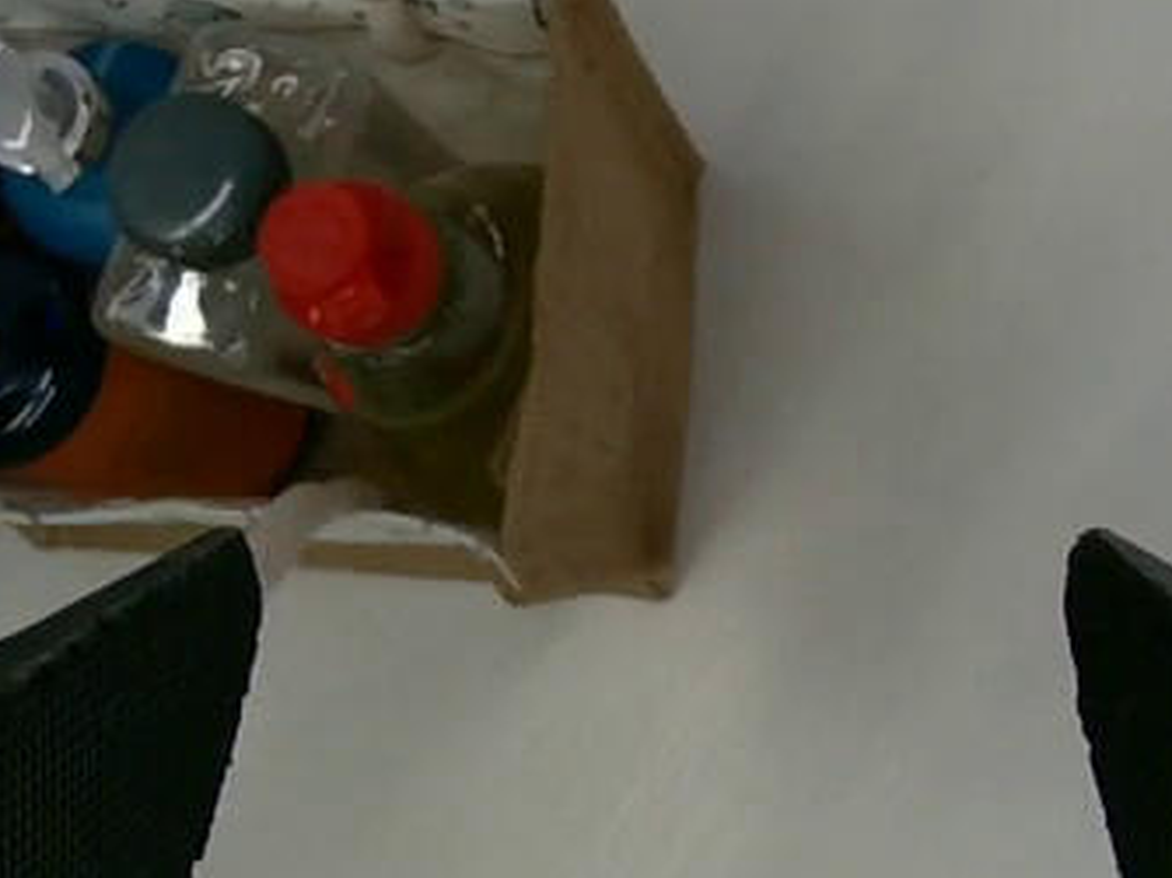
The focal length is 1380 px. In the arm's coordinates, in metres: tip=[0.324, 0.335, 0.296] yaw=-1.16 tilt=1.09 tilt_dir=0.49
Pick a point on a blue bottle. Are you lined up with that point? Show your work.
Blue bottle: at (47, 110)
Going straight down, the gripper lands at: (795, 623)
Error right in the picture ≈ -0.152 m
Error up in the picture ≈ 0.105 m
Picture right, in the arm's axes = (cos(yaw), sin(yaw)) = (cos(-1.16), sin(-1.16)) = (0.399, -0.917)
Picture up, in the arm's axes = (-sin(yaw), cos(yaw)) = (0.917, 0.399)
Move = error right × picture right + error up × picture up = -0.152 × (0.399, -0.917) + 0.105 × (0.917, 0.399) = (0.036, 0.181) m
New position = tip + move = (0.324, 0.335) + (0.036, 0.181) = (0.360, 0.516) m
Length of the move = √(0.036² + 0.181²) = 0.185 m
Lined up (within 0.02 m)? 0.185 ≥ 0.02, so no
